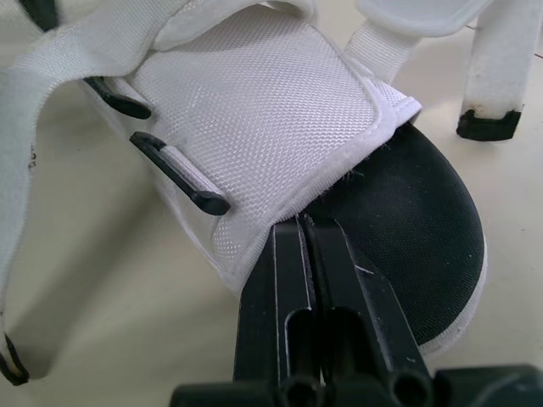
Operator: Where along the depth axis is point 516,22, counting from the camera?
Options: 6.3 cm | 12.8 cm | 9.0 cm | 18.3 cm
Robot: 12.8 cm
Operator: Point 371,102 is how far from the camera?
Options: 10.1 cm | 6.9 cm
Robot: 10.1 cm
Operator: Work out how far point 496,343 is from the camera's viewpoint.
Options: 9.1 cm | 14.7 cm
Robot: 9.1 cm
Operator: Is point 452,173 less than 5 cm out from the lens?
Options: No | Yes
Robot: No
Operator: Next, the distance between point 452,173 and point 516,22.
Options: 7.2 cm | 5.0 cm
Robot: 7.2 cm
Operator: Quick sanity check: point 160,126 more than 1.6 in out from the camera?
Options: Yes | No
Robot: Yes
